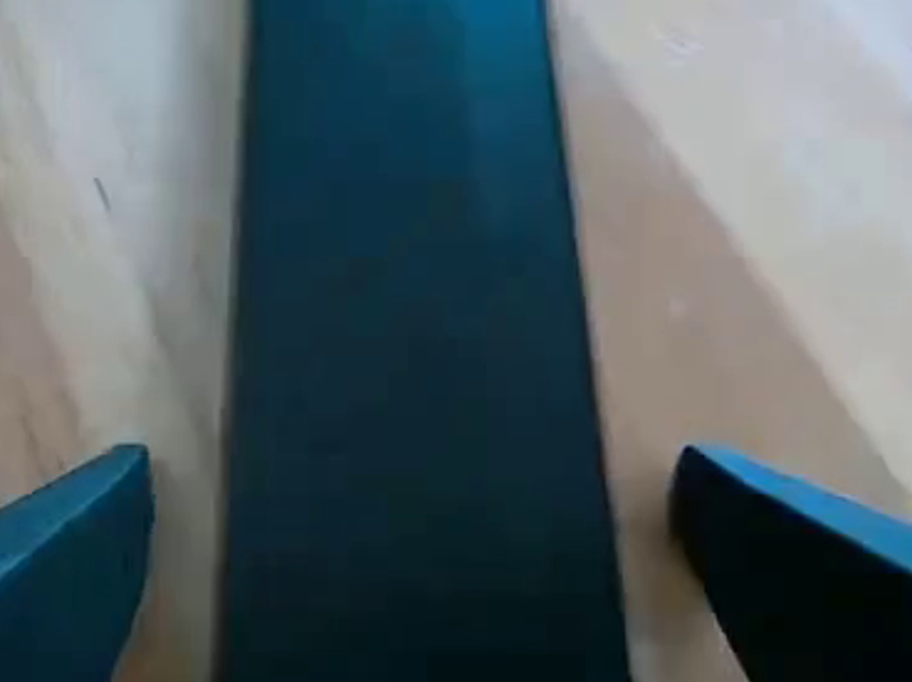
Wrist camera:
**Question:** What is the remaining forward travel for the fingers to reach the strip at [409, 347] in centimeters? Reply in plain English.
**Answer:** The strip at [409, 347]: 1.0 centimetres.

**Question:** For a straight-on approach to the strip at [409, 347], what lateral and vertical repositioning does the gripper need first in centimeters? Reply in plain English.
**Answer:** Needs 0.3 centimetres left and 1.6 centimetres up to point at the strip at [409, 347].

